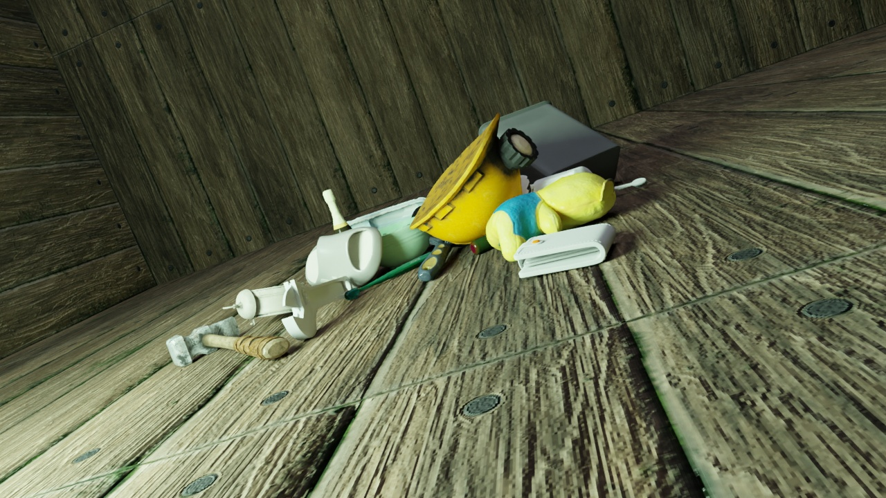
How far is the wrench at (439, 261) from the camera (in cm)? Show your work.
Edge pixels: (449, 241), (421, 281)
Actual span parallel to the image plane ≈ 8.5 cm
Span in the image = √((449 − 421)² + (281 − 241)²) = 49 px
Focal length ≈ 640 px
Depth = focal length × actual span ÷ span in the image = 640 × 8.5 ÷ 49 = 111.0 cm
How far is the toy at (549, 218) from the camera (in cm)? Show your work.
Edge pixels: (488, 241), (610, 181)
Actual span parallel to the image plane ≈ 20.9 cm
Span in the image = √((610 − 488)² + (241 − 181)²) = 136 px
Depth = focal length × actual span ÷ span in the image = 640 × 20.9 ÷ 136 = 98.4 cm
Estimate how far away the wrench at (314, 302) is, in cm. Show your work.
Edge pixels: (285, 286), (351, 286)
Actual span parallel to the image plane ≈ 10.5 cm
Span in the image = 351 − 285 = 66 px
Depth = focal length × actual span ÷ span in the image = 640 × 10.5 ÷ 66 = 101.8 cm
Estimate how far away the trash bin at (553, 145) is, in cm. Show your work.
Edge pixels: (500, 118), (614, 179)
Actual span parallel to the image plane ≈ 26.2 cm
Span in the image = √((614 − 500)² + (179 − 118)²) = 129 px
Depth = focal length × actual span ÷ span in the image = 640 × 26.2 ÷ 129 = 130.0 cm
